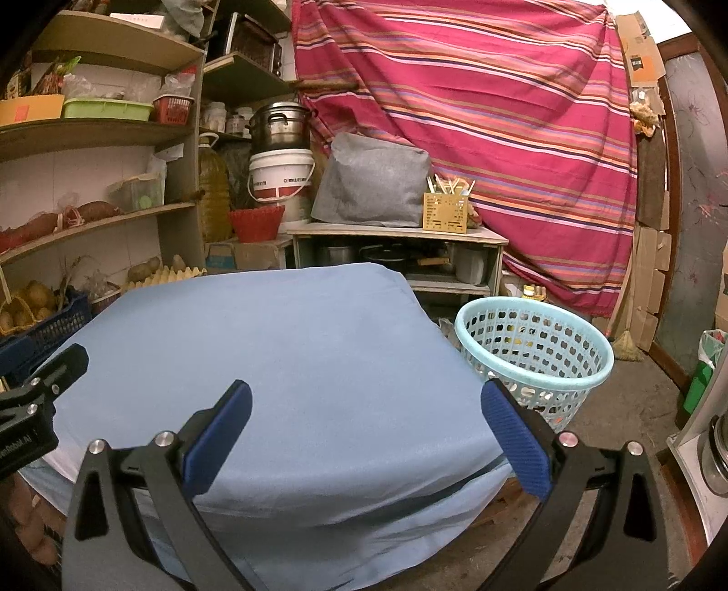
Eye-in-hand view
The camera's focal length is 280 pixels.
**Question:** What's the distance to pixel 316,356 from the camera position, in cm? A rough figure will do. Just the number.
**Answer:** 34

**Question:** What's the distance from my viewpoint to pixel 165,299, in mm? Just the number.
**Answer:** 516

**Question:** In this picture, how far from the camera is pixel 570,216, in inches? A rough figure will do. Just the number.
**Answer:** 42

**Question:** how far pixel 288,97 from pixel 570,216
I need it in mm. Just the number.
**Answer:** 1570

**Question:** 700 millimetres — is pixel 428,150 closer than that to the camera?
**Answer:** no

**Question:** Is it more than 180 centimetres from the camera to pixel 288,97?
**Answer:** no

